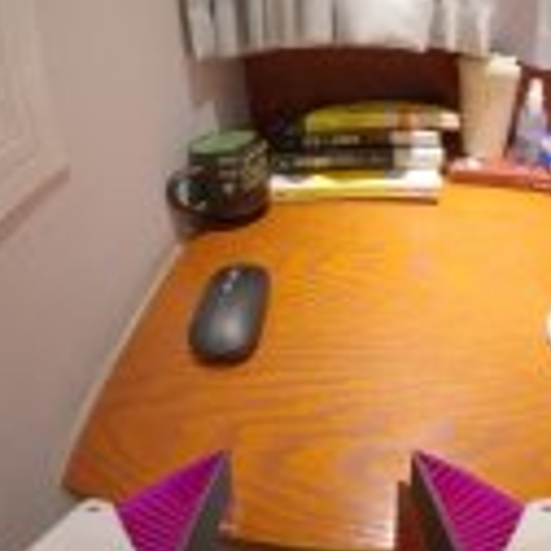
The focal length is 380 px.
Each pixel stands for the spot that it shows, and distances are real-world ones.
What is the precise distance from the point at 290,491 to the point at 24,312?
0.206 m

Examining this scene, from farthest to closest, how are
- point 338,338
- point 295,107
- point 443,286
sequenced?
point 295,107, point 443,286, point 338,338

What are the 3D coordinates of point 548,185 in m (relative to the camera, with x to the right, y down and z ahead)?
(0.379, -0.138, 0.429)

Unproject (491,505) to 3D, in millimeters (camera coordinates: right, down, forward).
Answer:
(67, 72, 90)

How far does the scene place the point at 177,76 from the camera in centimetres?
39.1

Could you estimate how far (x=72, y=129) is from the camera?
24.8 centimetres

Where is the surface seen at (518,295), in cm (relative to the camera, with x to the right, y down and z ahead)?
(21.6, 1.4, 29.3)

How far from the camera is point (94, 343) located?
0.950 ft

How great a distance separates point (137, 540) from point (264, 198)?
39.9cm

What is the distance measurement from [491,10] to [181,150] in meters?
0.417

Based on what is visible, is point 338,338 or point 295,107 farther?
point 295,107

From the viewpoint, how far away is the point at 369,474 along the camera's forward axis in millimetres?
200

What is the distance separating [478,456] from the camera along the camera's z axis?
7.51 inches

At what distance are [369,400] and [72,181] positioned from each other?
0.889 ft

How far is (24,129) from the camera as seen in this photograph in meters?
0.194

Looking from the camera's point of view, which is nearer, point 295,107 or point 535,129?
point 535,129

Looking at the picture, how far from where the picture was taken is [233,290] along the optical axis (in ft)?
1.016

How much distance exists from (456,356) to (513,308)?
8.2 centimetres

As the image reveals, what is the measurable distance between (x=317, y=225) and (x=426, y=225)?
12.3cm

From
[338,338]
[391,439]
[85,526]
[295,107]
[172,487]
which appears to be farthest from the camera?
[295,107]

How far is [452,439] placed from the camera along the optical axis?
0.672 feet

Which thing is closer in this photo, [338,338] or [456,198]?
[338,338]

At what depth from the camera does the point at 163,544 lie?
0.082 metres
